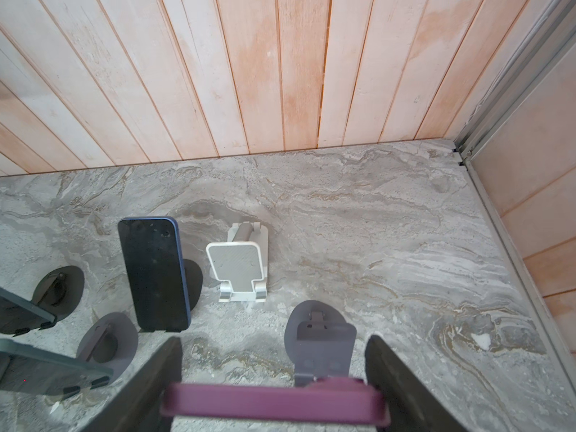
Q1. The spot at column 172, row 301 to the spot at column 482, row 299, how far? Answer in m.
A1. 0.409 metres

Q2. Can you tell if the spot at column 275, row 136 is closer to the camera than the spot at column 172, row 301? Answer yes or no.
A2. no

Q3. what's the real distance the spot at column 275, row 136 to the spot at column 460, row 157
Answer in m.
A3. 0.335 metres

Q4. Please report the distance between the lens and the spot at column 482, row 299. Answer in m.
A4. 0.343 metres

